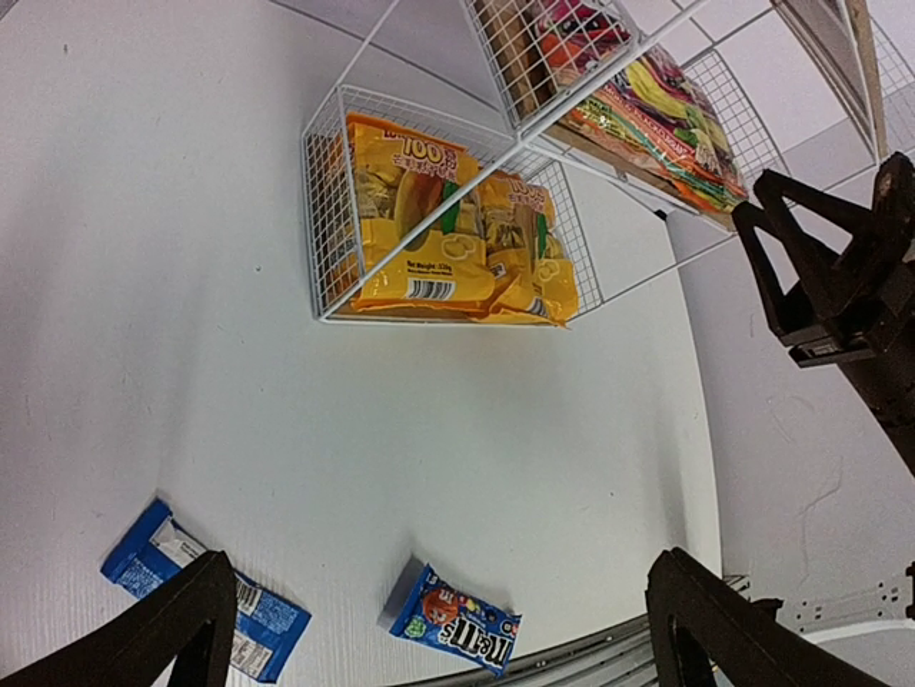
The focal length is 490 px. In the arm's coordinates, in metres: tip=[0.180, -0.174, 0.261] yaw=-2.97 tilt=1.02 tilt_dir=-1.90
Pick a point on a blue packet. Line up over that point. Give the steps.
Blue packet: pixel (443, 619)
Where the gripper would land: (202, 533)
Error right in the image ≈ 0.185 m
Error up in the image ≈ -0.061 m
Image right, in the arm's axes = (cos(yaw), sin(yaw)) = (cos(-2.97), sin(-2.97)) = (-0.985, -0.171)
Image up, in the arm's axes = (-sin(yaw), cos(yaw)) = (0.171, -0.985)
Move = error right * image right + error up * image up = 0.185 * (-0.985, -0.171) + (-0.061) * (0.171, -0.985) = (-0.193, 0.028) m
New position = tip + move = (0.180, -0.174) + (-0.193, 0.028) = (-0.013, -0.146) m
Length of the move = sqrt((-0.193)^2 + 0.028^2) = 0.195 m
Already lined up (within 0.02 m)? 0.195 >= 0.02, so no
